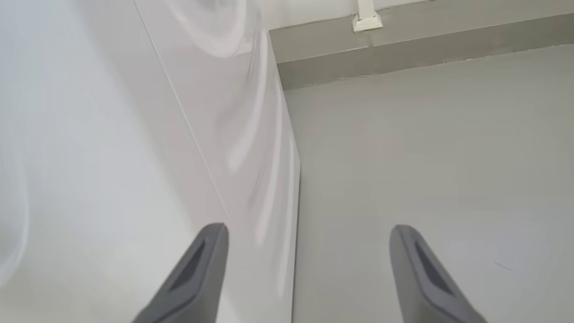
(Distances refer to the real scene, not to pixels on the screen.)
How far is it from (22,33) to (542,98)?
0.878 m

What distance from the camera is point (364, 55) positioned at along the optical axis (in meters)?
1.039

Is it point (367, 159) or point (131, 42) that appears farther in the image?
point (367, 159)

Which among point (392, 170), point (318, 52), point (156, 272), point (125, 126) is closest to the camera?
point (125, 126)

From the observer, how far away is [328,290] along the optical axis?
1.846ft

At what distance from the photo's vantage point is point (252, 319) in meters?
0.367

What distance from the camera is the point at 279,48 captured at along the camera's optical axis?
3.726 ft

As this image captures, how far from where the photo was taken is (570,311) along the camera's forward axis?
17.95 inches

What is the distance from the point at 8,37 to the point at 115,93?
0.177 feet

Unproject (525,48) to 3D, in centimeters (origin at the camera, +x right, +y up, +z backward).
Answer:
(56.1, 26.6, -97.8)

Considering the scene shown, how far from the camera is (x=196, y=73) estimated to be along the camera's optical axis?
32.4cm

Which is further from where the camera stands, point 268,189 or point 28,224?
point 268,189

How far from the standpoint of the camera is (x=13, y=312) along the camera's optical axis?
0.354 metres

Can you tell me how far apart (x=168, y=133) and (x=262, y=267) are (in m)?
0.215

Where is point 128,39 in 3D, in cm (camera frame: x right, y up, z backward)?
(-8.7, 6.6, -23.4)

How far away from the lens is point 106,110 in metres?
0.228

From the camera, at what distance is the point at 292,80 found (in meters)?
1.087

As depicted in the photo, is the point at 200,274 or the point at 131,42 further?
the point at 131,42

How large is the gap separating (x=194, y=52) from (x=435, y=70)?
813 mm

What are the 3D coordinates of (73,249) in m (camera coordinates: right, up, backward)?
(-0.157, -0.065, -0.298)

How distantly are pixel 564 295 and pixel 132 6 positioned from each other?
54.6 centimetres

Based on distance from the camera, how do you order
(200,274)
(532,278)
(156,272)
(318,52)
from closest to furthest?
(200,274)
(156,272)
(532,278)
(318,52)

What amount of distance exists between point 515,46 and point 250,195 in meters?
0.859
